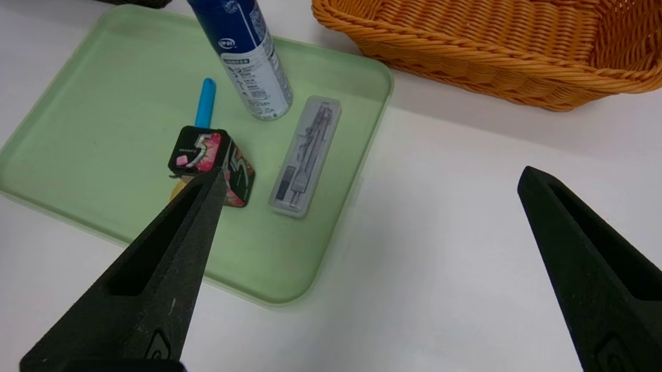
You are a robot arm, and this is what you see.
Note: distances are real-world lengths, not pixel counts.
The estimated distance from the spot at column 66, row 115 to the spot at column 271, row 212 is 280 mm.
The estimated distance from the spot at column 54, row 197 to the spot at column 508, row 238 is 449 mm.
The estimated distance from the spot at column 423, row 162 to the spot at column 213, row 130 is 191 mm.
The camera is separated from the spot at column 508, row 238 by 324 mm.
